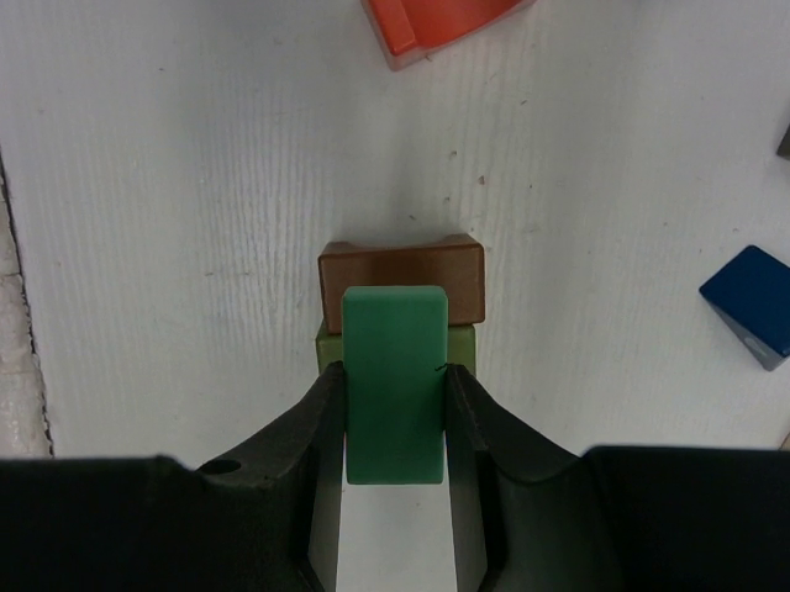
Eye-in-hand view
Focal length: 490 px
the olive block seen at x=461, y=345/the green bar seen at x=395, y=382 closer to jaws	the green bar
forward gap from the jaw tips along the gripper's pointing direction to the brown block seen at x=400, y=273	0.038 meters
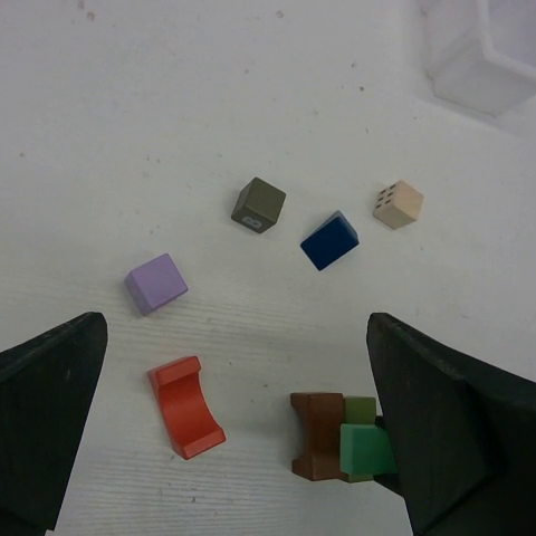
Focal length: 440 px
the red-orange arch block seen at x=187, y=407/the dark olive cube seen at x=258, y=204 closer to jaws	the red-orange arch block
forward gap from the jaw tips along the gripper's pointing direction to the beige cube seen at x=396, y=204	0.221 meters
